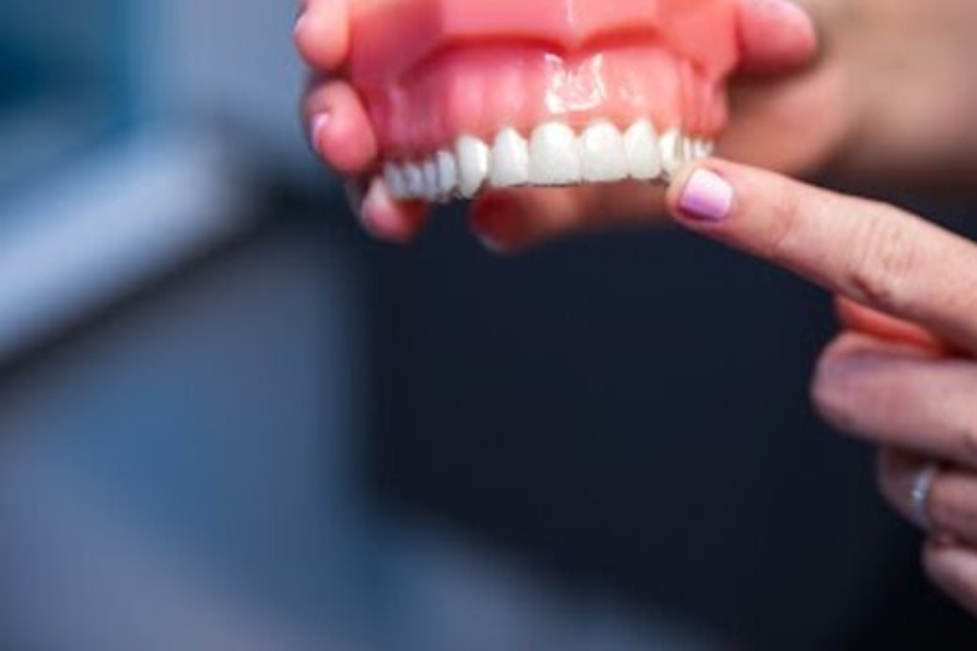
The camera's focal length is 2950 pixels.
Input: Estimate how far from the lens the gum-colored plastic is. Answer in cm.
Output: roughly 51 cm
